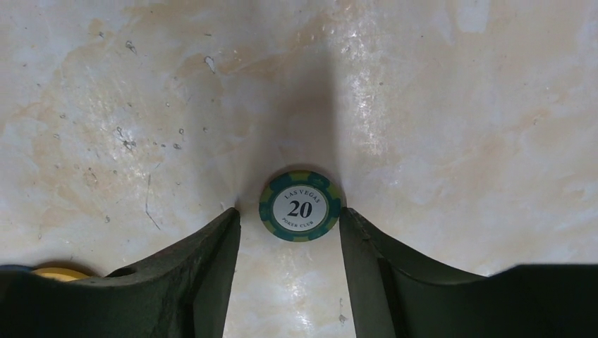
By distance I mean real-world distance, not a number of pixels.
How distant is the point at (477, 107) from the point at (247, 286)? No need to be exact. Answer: 149 millimeters
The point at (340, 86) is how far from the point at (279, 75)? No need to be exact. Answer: 26 millimeters
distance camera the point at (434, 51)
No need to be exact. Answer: 123 millimeters
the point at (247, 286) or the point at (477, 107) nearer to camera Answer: the point at (477, 107)
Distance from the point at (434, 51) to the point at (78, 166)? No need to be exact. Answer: 162 millimeters
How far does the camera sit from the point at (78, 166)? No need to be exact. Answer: 136 millimeters
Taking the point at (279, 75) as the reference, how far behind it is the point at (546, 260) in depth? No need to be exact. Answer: 54 millimeters
